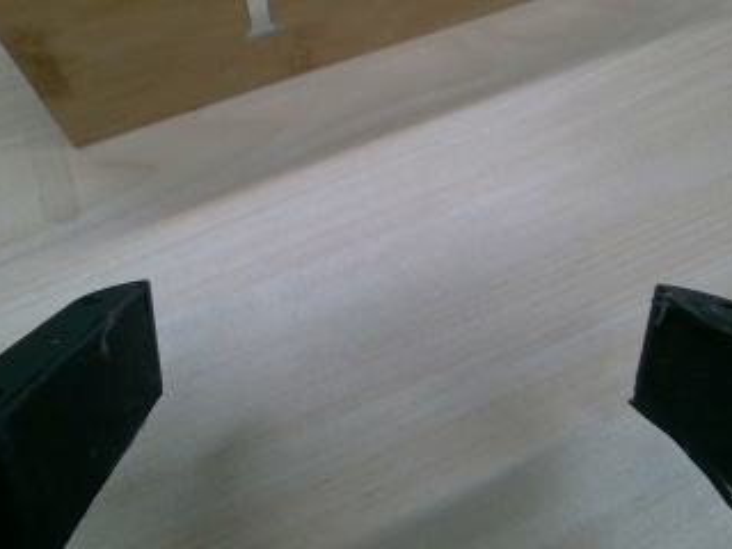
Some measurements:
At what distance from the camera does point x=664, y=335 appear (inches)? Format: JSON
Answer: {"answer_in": 3.2}
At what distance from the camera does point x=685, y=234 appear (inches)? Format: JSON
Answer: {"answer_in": 5.4}
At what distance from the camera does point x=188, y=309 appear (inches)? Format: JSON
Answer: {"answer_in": 4.9}
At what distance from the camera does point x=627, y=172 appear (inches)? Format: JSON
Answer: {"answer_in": 5.8}
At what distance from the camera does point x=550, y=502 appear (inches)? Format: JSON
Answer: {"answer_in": 4.2}
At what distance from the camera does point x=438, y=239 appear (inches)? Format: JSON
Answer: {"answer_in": 5.3}
